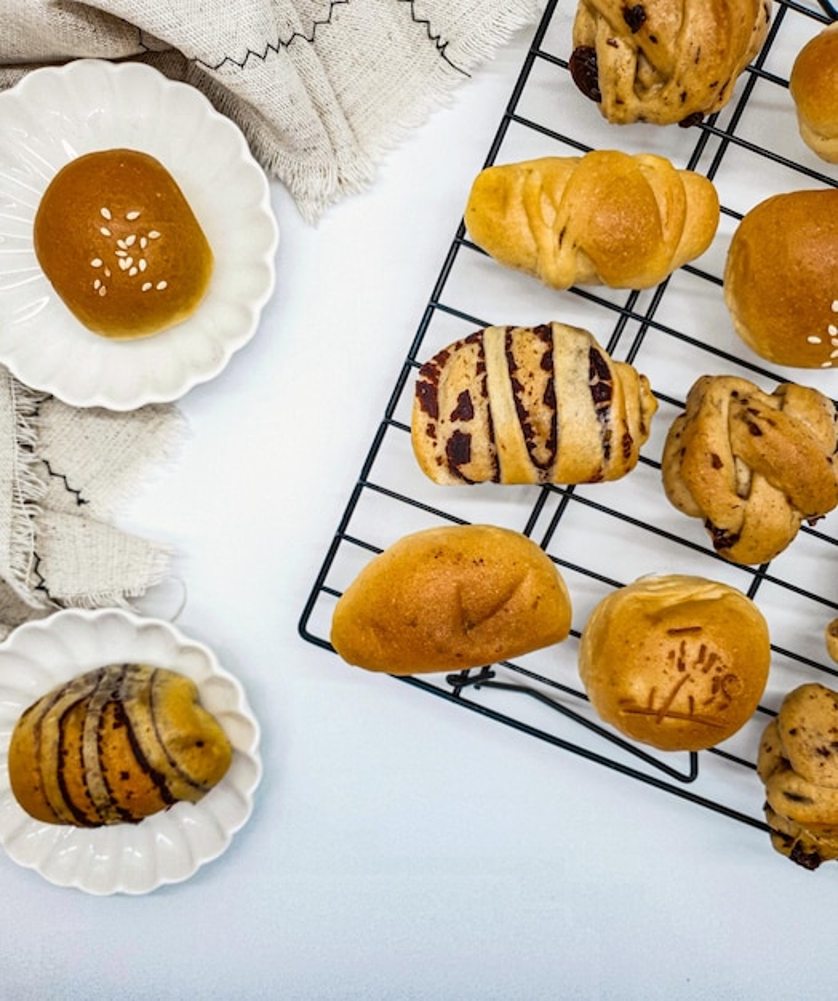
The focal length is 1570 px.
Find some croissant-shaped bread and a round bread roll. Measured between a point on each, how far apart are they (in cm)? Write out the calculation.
Croissant-shaped bread: pixel (594, 218), depth: about 63.3 cm
Round bread roll: pixel (450, 602), depth: about 63.9 cm
Difference in the image plane: about 16.5 cm
Depth difference = 63.9 - 63.3 = 0.6 cm
Distance = sqrt(difference in the image plane^2 + depth difference^2) = sqrt(16.5^2 + 0.6^2) = 16.5 cm
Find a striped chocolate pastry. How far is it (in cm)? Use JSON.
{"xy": [530, 410], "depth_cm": 63.8}
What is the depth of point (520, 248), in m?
0.647
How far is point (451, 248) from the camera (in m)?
0.679
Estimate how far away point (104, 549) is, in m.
0.710
